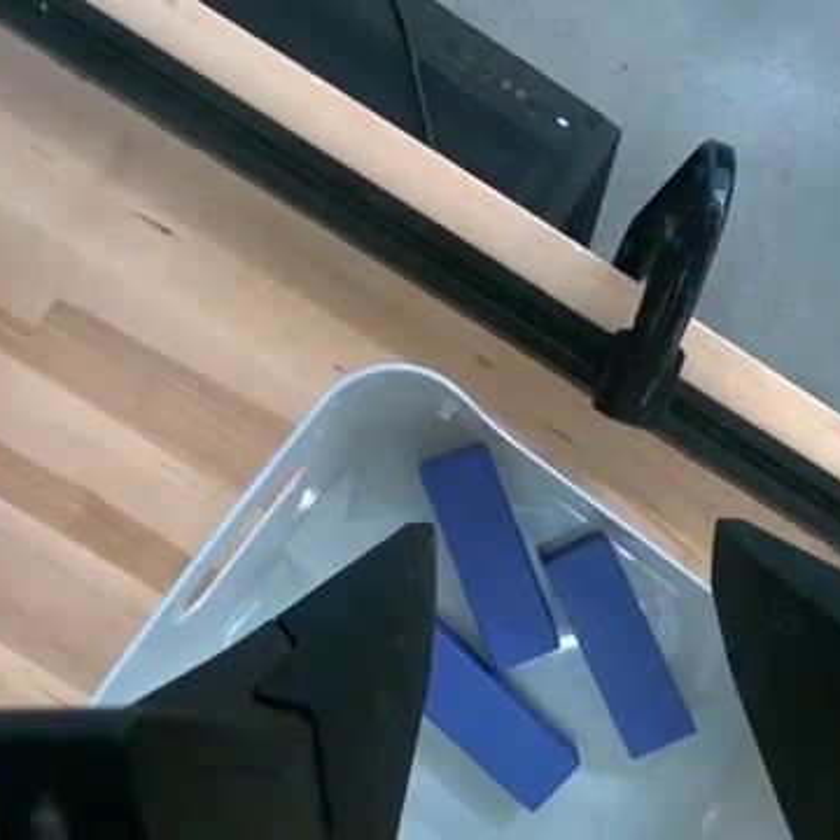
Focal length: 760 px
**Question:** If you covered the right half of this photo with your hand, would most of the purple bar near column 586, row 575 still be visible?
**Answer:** no

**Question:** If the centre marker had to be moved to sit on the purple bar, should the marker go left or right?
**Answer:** right

